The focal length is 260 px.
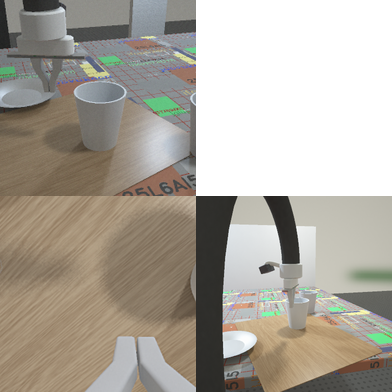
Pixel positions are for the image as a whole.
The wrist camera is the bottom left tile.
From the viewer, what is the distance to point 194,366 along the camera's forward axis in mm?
252

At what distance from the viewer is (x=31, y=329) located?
0.25m

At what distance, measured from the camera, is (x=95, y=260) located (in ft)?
0.72

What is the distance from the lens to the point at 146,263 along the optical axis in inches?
8.56

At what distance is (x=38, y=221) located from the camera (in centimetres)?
21.0
